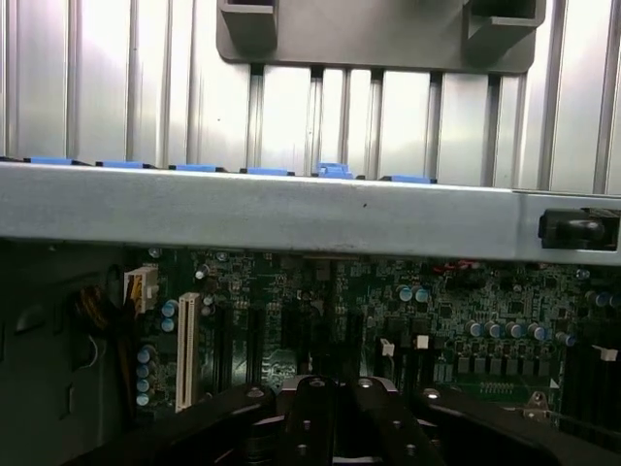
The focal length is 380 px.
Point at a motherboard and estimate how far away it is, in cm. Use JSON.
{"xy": [483, 329], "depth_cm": 24.1}
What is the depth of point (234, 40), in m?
0.242
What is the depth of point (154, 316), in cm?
23.9
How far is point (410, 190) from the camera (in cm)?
8.8
